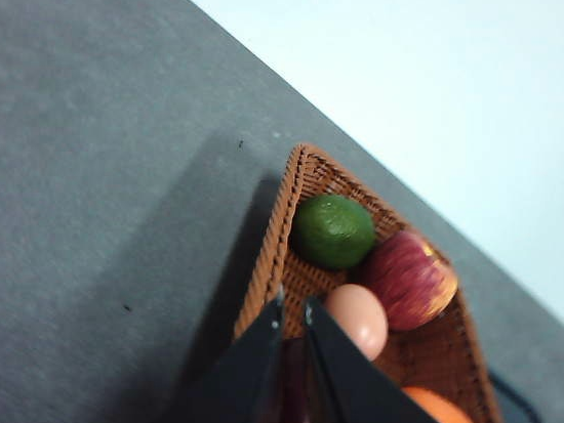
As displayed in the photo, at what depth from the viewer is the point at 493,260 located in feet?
2.71

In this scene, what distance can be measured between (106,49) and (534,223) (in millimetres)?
704

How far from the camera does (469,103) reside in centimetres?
69.5

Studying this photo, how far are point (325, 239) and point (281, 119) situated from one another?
292 mm

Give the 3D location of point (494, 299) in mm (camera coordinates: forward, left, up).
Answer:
(676, -310, -129)

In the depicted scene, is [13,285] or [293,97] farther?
[293,97]

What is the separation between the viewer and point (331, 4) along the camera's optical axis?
0.66m

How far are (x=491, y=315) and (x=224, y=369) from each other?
61.1cm

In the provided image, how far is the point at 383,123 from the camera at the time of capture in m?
0.73

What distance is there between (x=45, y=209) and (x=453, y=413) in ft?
0.83

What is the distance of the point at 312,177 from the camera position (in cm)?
41.2

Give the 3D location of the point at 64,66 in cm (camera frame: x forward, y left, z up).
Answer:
(36.7, 16.9, 11.3)

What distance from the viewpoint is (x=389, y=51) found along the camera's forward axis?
26.61 inches

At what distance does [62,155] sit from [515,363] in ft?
1.76

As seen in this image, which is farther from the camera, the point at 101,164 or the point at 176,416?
the point at 101,164

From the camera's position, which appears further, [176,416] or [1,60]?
[1,60]

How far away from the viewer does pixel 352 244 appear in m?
0.36

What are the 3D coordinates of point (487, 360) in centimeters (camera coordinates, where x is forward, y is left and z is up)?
(50.5, -22.3, -16.1)

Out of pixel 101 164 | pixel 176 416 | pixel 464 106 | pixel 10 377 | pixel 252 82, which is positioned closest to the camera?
pixel 176 416

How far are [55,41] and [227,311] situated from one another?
0.26 m

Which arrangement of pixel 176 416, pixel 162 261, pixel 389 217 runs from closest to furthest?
pixel 176 416
pixel 162 261
pixel 389 217

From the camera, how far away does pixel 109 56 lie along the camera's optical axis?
1.385 ft

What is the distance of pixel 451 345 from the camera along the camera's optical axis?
364 mm
